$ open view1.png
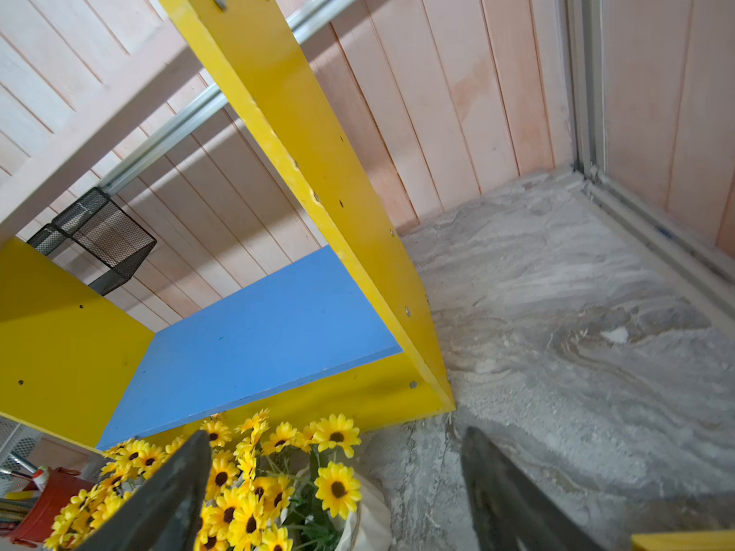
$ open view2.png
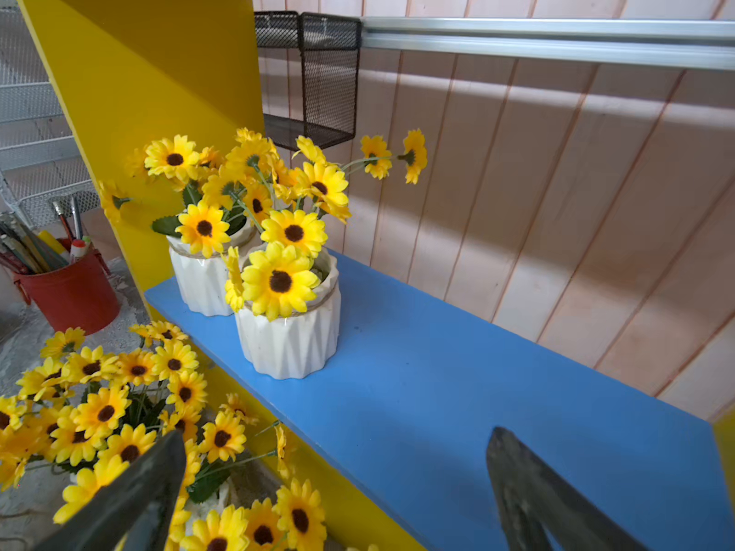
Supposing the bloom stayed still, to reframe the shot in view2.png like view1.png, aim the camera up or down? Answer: up
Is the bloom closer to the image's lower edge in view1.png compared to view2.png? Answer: yes
